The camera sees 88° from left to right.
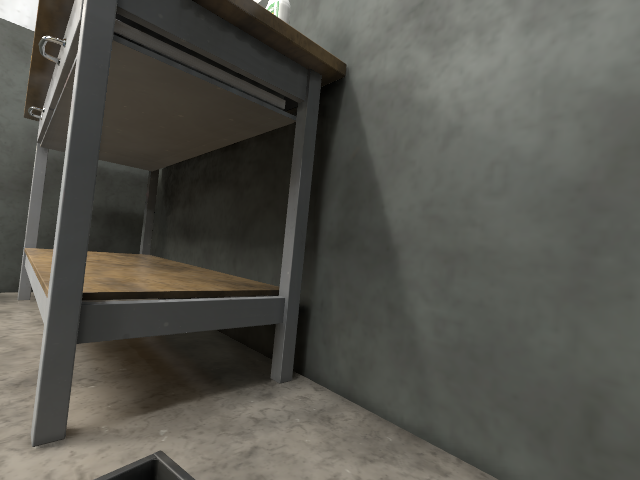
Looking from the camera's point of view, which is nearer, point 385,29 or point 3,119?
point 385,29

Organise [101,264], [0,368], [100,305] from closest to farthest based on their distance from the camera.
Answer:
[100,305] < [0,368] < [101,264]

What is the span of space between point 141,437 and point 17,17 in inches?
85.92

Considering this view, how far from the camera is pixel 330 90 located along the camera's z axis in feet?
3.218

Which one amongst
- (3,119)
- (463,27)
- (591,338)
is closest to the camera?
(591,338)

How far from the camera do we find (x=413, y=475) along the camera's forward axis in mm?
561

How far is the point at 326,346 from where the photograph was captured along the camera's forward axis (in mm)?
897

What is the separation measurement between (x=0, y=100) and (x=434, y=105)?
6.818 ft

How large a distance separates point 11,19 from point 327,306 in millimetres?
2152

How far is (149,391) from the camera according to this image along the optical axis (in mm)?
769

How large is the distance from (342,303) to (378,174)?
34.5 cm

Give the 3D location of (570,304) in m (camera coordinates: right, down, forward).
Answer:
(0.397, 0.102, 0.522)

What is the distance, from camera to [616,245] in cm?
48.9

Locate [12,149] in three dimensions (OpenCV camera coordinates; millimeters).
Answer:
(-1554, -457, 1666)

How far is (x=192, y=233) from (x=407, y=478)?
1385 millimetres

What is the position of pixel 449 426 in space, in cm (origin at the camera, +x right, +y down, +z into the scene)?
(25.2, 36.2, 64.0)

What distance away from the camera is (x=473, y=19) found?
2.234 ft

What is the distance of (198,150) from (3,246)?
1206 millimetres

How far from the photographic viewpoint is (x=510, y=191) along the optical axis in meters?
0.600

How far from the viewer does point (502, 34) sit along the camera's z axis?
25.04 inches

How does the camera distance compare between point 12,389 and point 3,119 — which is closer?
point 12,389

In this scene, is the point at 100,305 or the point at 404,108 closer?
the point at 100,305

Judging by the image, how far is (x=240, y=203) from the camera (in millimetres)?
1305
